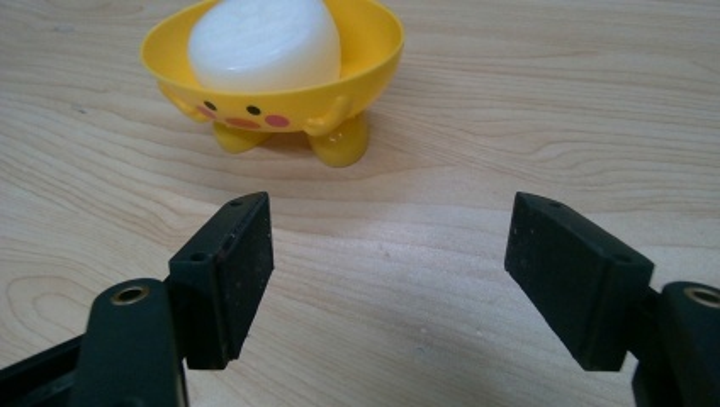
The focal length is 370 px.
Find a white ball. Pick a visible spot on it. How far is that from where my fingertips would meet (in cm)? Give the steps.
Where the fingertips would meet: pixel (388, 224), depth ≈ 11.2 cm
White ball: pixel (264, 46), depth ≈ 14.6 cm
Ahead = object depth - fingertip depth = 14.6 - 11.2 = 3.4 cm
Right of the fingertips ≈ -4.7 cm
Down from the fingertips ≈ -6.9 cm
Distance = √(ahead² + right² + down²) = √(3.4² + (-4.7)² + (-6.9)²) = 9.0 cm
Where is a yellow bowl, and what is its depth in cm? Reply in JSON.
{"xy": [318, 111], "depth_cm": 14.8}
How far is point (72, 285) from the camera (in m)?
0.18
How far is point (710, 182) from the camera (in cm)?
15.3
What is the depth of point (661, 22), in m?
0.21
